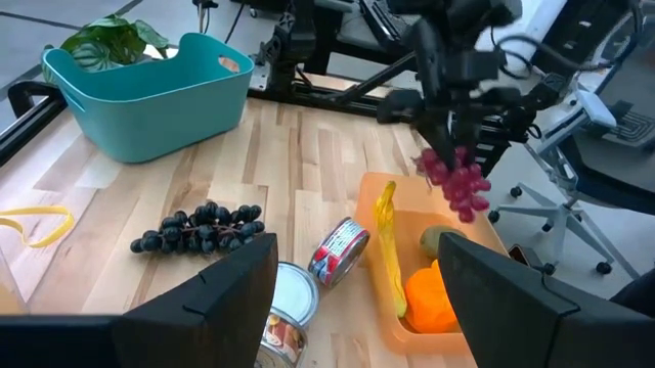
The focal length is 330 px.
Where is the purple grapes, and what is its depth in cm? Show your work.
Location: (457, 184)
Endpoints: (433, 149), (485, 211)
Size in the image = √((485 - 433)² + (211 - 149)²) = 81 px
True size ≈ 10.1 cm
Depth = focal length × true size / size in the image = 330 × 10.1 / 81 = 41.1 cm
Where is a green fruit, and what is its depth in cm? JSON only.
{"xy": [430, 242], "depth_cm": 49.0}
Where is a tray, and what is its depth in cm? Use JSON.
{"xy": [381, 311], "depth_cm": 39.8}
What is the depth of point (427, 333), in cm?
37.6
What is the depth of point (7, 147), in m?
0.463
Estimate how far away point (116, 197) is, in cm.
45.3
